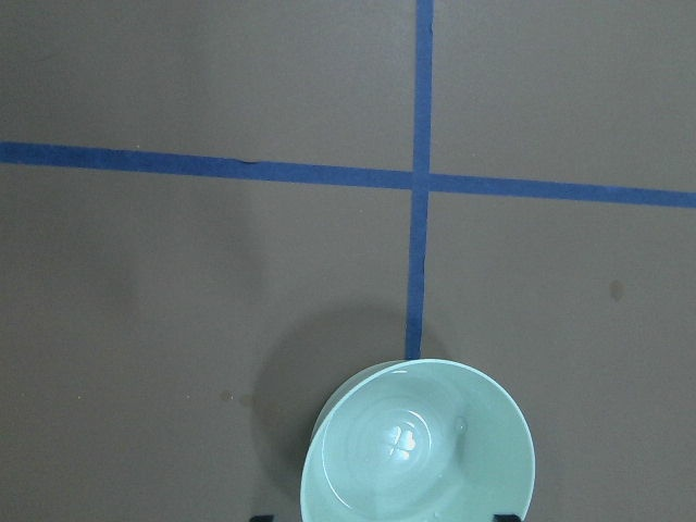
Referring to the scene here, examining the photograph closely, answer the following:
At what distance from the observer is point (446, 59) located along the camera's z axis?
0.922 ft

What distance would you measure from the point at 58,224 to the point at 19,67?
0.247ft

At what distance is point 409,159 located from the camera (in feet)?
0.919

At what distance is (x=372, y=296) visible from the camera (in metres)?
0.280

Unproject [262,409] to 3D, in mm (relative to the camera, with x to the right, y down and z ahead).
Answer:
(-46, 79, 271)

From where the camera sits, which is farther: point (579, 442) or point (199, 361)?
point (579, 442)

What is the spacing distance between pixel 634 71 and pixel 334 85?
18.8 cm

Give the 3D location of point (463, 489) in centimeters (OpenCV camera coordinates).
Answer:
(6.7, 13.1, 29.0)

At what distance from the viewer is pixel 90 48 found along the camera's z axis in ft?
0.795

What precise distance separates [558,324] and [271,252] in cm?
17.9

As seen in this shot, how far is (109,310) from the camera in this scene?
251 mm

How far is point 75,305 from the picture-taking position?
248mm

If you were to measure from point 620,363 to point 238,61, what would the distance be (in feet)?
0.948

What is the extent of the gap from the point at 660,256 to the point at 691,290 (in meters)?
0.034

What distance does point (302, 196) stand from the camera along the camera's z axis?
26.9 centimetres

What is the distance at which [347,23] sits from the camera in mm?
268

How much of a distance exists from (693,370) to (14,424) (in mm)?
400

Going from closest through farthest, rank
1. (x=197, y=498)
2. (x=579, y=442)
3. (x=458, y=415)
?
(x=197, y=498) < (x=458, y=415) < (x=579, y=442)

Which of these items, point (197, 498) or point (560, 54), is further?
point (560, 54)

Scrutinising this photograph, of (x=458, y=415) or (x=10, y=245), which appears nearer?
(x=10, y=245)

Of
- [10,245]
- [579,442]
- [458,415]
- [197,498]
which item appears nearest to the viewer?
[10,245]

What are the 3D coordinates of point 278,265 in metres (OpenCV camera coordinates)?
(-0.037, 0.001, 0.268)

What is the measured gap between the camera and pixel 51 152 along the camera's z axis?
0.242 metres
